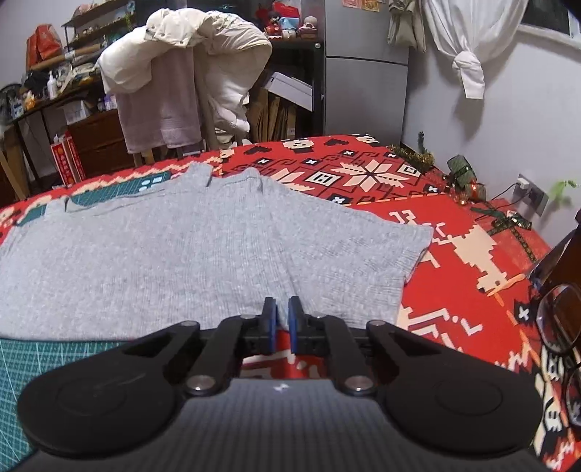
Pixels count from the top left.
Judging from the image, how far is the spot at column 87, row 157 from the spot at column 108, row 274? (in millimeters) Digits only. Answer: 1747
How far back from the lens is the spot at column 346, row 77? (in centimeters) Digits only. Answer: 121.4
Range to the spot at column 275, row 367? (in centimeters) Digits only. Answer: 14.5
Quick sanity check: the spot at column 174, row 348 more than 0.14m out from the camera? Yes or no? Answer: No.
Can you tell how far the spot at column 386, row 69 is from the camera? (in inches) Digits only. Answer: 47.1
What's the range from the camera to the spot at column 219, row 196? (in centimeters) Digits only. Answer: 28.8
